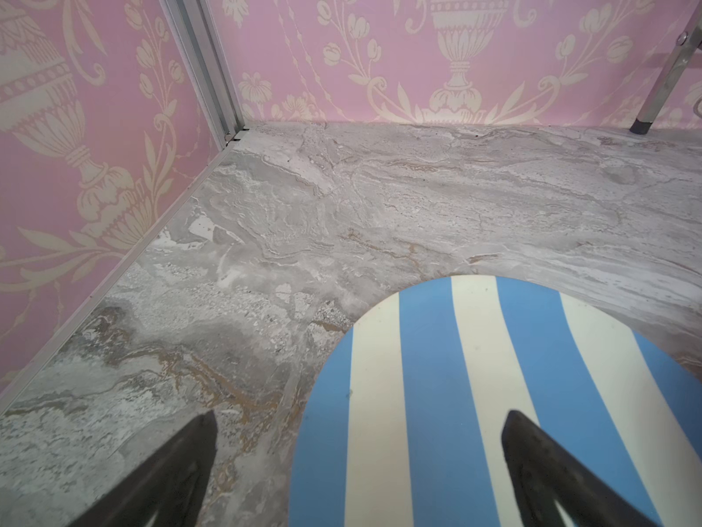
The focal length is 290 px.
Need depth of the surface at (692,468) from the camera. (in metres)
0.129

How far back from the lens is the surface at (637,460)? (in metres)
0.131

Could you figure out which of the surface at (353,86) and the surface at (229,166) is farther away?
surface at (353,86)

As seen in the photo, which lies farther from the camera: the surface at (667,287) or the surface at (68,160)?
surface at (68,160)

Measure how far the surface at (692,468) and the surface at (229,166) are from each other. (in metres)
0.401

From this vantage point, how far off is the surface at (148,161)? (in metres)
0.339

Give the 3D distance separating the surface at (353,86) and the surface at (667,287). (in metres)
0.374

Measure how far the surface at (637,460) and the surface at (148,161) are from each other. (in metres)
0.456

